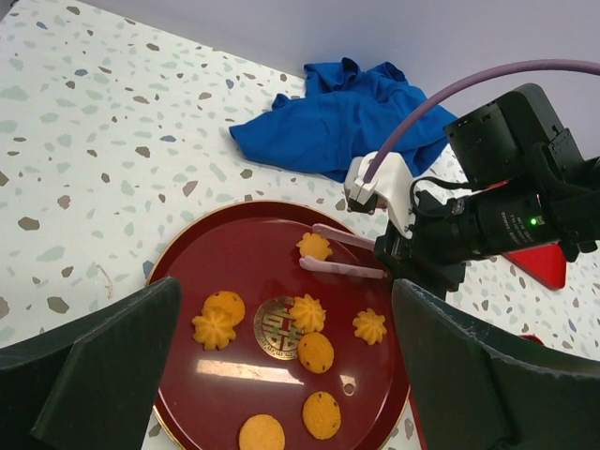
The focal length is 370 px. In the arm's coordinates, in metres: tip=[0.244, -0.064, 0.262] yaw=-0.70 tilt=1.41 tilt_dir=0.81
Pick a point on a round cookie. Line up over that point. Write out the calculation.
Round cookie: at (322, 416)
Going straight down, the gripper lands at: (206, 385)
Error right in the picture ≈ 0.116 m
Error up in the picture ≈ -0.024 m
Picture right, in the arm's axes = (cos(yaw), sin(yaw)) = (cos(-0.70), sin(-0.70)) = (0.765, -0.644)
Picture up, in the arm's axes = (-sin(yaw), cos(yaw)) = (0.644, 0.765)
Move = error right * picture right + error up * picture up = 0.116 * (0.765, -0.644) + (-0.024) * (0.644, 0.765) = (0.073, -0.093) m
New position = tip + move = (0.244, -0.064) + (0.073, -0.093) = (0.317, -0.157) m
Distance to move = sqrt(0.073^2 + (-0.093)^2) = 0.118 m
Lined up before moving (within 0.02 m)? 0.118 >= 0.02, so no
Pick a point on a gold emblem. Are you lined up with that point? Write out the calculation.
Gold emblem: at (277, 337)
Going straight down, the gripper lands at: (206, 385)
Error right in the picture ≈ 0.069 m
Error up in the picture ≈ 0.053 m
Picture right, in the arm's axes = (cos(yaw), sin(yaw)) = (cos(-0.70), sin(-0.70)) = (0.765, -0.644)
Picture up, in the arm's axes = (-sin(yaw), cos(yaw)) = (0.644, 0.765)
Move = error right * picture right + error up * picture up = 0.069 * (0.765, -0.644) + 0.053 * (0.644, 0.765) = (0.087, -0.004) m
New position = tip + move = (0.244, -0.064) + (0.087, -0.004) = (0.331, -0.068) m
Distance to move = sqrt(0.087^2 + (-0.004)^2) = 0.087 m
Lined up (within 0.02 m)? 0.087 >= 0.02, so no
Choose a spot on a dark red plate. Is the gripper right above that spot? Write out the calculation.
Dark red plate: at (240, 248)
Going straight down, the gripper lands at: (206, 385)
Error right in the picture ≈ 0.019 m
Error up in the picture ≈ 0.151 m
Picture right, in the arm's axes = (cos(yaw), sin(yaw)) = (cos(-0.70), sin(-0.70)) = (0.765, -0.644)
Picture up, in the arm's axes = (-sin(yaw), cos(yaw)) = (0.644, 0.765)
Move = error right * picture right + error up * picture up = 0.019 * (0.765, -0.644) + 0.151 * (0.644, 0.765) = (0.112, 0.103) m
New position = tip + move = (0.244, -0.064) + (0.112, 0.103) = (0.356, 0.039) m
Distance to move = sqrt(0.112^2 + 0.103^2) = 0.152 m
Lined up (within 0.02 m)? 0.152 >= 0.02, so no
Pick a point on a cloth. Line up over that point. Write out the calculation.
Cloth: at (352, 108)
Going straight down, the gripper lands at: (206, 385)
Error right in the picture ≈ 0.148 m
Error up in the picture ≈ 0.369 m
Picture right, in the arm's axes = (cos(yaw), sin(yaw)) = (cos(-0.70), sin(-0.70)) = (0.765, -0.644)
Picture up, in the arm's axes = (-sin(yaw), cos(yaw)) = (0.644, 0.765)
Move = error right * picture right + error up * picture up = 0.148 * (0.765, -0.644) + 0.369 * (0.644, 0.765) = (0.351, 0.187) m
New position = tip + move = (0.244, -0.064) + (0.351, 0.187) = (0.595, 0.123) m
Distance to move = sqrt(0.351^2 + 0.187^2) = 0.398 m
Lined up before moving (within 0.02 m)? 0.398 >= 0.02, so no
